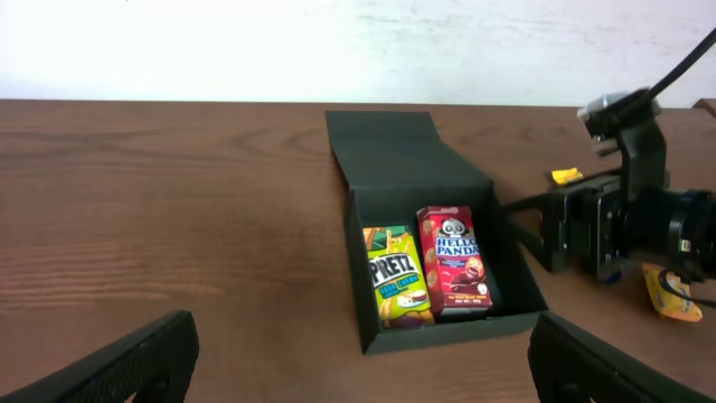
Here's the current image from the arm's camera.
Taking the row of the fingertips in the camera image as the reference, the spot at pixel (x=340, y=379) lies below it.
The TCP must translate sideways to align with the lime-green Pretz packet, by 0.04m right.
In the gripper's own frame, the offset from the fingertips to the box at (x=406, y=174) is 0.06m right, 0.12m down and 0.41m forward.
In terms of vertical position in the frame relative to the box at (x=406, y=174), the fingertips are further down.
